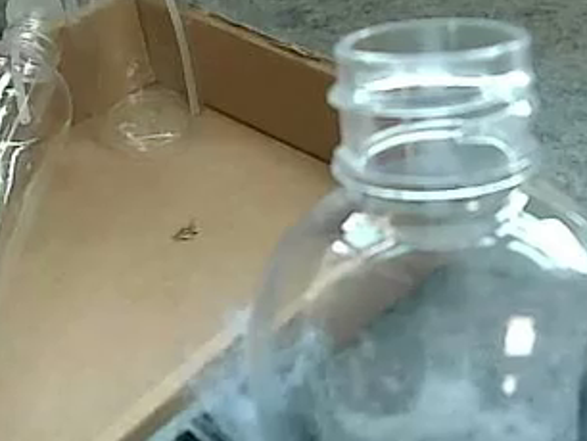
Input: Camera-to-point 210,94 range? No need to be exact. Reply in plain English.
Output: In this image, the depth of point 210,94 is roughly 34 cm.
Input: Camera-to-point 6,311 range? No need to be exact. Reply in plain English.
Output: In this image, the depth of point 6,311 is roughly 27 cm.
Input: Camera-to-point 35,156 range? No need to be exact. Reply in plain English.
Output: In this image, the depth of point 35,156 is roughly 31 cm.
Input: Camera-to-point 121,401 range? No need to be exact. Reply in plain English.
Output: In this image, the depth of point 121,401 is roughly 24 cm.
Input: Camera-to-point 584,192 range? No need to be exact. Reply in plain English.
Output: In this image, the depth of point 584,192 is roughly 30 cm.
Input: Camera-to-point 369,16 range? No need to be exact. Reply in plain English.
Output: In this image, the depth of point 369,16 is roughly 39 cm.
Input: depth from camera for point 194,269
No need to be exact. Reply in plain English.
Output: Point 194,269 is at a depth of 28 cm.
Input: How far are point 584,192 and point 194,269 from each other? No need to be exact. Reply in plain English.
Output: Going straight from point 584,192 to point 194,269 covers 14 cm.
